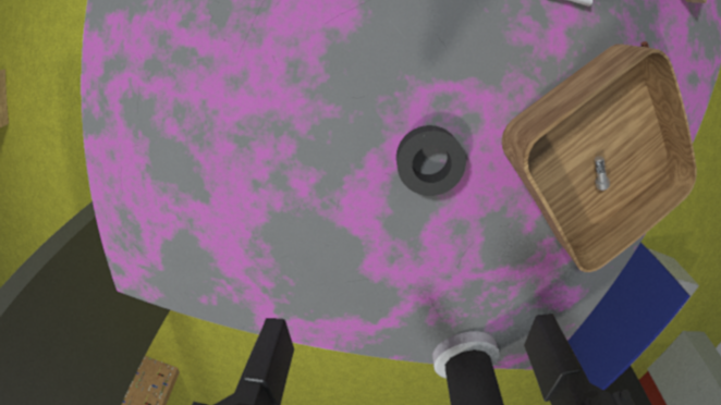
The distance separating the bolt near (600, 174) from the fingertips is 25 cm.
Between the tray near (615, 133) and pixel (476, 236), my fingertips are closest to pixel (476, 236).
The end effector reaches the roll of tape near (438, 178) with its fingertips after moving 3 cm to the right, 1 cm up and 16 cm forward.
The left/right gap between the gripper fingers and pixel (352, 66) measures 4 cm to the left.
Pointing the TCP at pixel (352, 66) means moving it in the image up.
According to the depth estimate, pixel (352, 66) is 22 cm from the camera.
